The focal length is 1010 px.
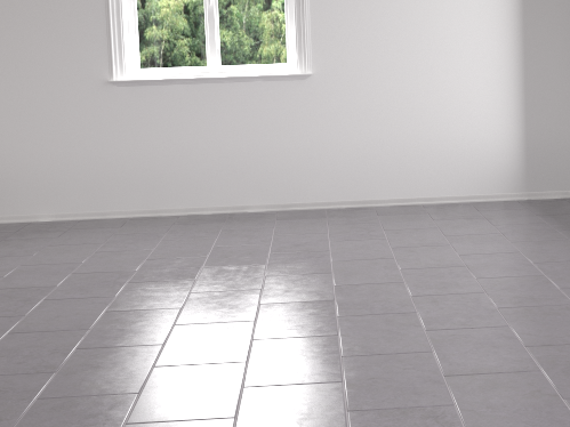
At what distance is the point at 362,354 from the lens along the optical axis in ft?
11.0

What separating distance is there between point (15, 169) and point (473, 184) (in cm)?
286

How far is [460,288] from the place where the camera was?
4168mm

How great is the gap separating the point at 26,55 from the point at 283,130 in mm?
1634

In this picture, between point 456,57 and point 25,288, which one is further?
point 456,57

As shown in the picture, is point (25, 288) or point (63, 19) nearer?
point (25, 288)

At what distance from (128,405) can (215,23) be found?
3.86 metres

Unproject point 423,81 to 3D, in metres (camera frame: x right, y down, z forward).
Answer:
(0.87, -0.83, 6.29)

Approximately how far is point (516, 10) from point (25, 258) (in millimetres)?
3265

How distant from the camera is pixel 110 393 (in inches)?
123

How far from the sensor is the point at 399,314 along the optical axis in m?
3.82

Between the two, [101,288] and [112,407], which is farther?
[101,288]

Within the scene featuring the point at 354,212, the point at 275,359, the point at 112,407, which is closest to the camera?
the point at 112,407

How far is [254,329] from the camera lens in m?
3.75

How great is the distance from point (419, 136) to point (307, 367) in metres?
3.33

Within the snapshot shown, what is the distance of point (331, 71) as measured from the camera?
6298 millimetres

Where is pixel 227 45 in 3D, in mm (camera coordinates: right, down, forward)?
(-364, -1080, 6495)

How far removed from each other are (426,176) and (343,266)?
1.85m

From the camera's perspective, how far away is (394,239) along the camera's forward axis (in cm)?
530

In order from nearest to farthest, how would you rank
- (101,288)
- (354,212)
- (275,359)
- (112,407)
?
(112,407) < (275,359) < (101,288) < (354,212)

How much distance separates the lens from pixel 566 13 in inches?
244

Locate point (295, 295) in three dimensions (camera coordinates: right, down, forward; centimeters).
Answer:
(5, 33, 421)

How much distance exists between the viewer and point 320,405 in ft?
9.53
